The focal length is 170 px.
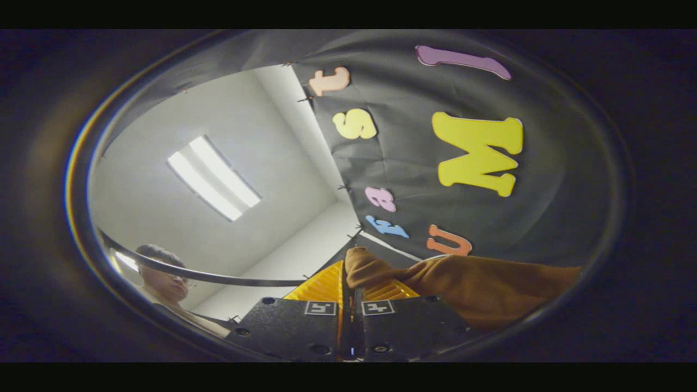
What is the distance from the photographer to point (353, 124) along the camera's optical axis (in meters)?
0.604

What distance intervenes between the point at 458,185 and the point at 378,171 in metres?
0.382

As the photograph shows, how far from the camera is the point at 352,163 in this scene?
83.7cm

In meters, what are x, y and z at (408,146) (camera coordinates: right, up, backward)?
(0.211, 0.254, -0.518)

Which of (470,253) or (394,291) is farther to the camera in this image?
(470,253)

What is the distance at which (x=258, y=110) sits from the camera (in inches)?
37.59

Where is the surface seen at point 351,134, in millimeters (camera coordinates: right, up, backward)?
(11, 377, -661)

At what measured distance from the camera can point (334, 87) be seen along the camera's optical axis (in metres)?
0.460

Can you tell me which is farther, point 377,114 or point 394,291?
point 377,114

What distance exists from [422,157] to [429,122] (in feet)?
0.529

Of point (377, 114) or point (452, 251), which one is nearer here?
point (377, 114)

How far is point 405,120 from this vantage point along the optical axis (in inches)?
16.88

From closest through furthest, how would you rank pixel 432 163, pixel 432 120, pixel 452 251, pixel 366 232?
pixel 432 120 < pixel 432 163 < pixel 452 251 < pixel 366 232

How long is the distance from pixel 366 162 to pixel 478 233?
25.99 inches

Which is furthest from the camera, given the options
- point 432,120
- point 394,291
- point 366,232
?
point 366,232

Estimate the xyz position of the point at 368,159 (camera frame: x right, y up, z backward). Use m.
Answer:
(0.090, 0.259, -0.731)

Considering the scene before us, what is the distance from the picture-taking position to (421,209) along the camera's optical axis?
0.736 metres

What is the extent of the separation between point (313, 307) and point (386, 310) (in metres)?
0.036

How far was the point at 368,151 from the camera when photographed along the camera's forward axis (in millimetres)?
681

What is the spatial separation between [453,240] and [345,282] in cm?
82.8

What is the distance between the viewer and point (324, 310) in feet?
0.207

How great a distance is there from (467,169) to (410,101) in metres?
0.298

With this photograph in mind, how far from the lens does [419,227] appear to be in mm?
857
